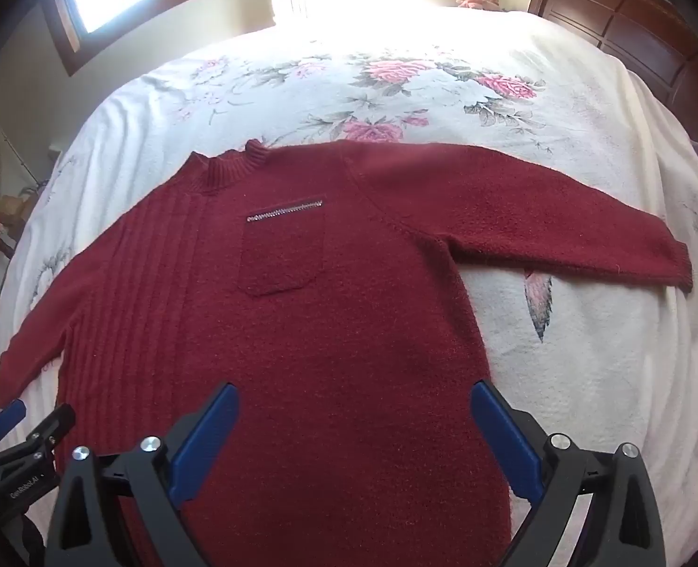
Query: Which one's further back, pixel (349, 62) or pixel (464, 232)?
Result: pixel (349, 62)
Query: Which one's further back, pixel (453, 441) or pixel (339, 136)?
Result: pixel (339, 136)
Query: Which one's further back, pixel (286, 437) or pixel (220, 278)?
Result: pixel (220, 278)
Query: From where this photo was taken, how far away is pixel (446, 513)? I need it in centimetres.
Result: 13.8
